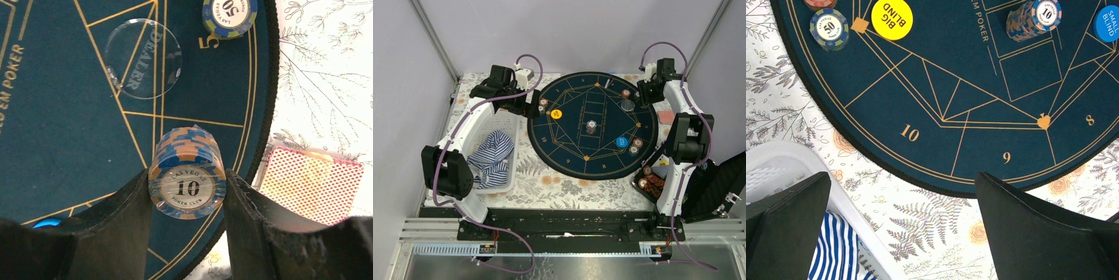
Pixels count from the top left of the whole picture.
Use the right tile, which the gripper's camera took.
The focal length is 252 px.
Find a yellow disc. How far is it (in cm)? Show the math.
Position in the image: (891, 19)
Edges: (871, 20), (913, 20)
Span in the image = 913 − 871 = 42 px
Physical span ≈ 5.0 cm
Depth = focal length × physical span / span in the image = 252 × 5.0 / 42 = 30.0 cm
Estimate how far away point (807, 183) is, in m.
0.119
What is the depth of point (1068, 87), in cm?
36.6
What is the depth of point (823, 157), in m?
0.315
